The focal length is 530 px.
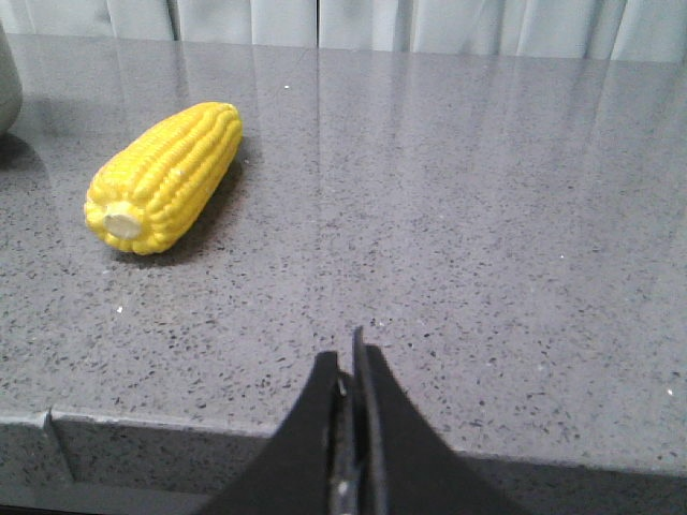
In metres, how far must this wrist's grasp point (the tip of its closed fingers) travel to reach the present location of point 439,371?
0.100

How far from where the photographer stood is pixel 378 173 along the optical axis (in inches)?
14.58

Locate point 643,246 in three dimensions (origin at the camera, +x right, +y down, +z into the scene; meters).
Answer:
(0.168, 0.001, 0.295)

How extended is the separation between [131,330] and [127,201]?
0.063m

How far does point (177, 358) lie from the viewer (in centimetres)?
21.1

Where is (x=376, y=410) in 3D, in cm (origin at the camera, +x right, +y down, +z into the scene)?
(0.6, 2.7, 8.6)

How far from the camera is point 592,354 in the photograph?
0.220 m

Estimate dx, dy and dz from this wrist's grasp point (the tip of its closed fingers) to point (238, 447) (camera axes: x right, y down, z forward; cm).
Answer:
(-3.8, 3.9, 6.9)

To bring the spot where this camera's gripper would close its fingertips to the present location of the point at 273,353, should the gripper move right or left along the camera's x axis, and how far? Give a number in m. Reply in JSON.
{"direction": "left", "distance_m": 0.030}

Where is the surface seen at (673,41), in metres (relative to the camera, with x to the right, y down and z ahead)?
(0.431, -0.264, 0.689)

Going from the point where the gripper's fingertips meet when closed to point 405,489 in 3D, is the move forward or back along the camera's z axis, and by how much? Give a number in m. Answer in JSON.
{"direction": "back", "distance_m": 0.051}

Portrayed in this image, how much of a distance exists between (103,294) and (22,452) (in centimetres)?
7.3

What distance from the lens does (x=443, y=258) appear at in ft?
0.915

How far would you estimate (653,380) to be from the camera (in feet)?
0.683

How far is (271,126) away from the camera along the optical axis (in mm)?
451

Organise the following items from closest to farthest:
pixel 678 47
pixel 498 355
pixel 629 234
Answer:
pixel 498 355 < pixel 629 234 < pixel 678 47

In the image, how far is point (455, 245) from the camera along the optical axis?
290mm

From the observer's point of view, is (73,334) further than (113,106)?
No

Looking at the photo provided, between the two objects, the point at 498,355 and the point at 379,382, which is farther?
the point at 498,355

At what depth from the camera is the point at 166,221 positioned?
25.3cm

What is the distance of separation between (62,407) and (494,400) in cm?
15.6

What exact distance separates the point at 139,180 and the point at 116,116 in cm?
24.5

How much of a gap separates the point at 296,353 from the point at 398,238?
0.106 meters

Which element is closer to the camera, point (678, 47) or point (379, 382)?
point (379, 382)

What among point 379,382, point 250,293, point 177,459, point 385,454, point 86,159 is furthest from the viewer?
point 86,159

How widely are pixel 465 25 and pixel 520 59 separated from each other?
85 millimetres

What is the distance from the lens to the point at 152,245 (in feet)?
0.852
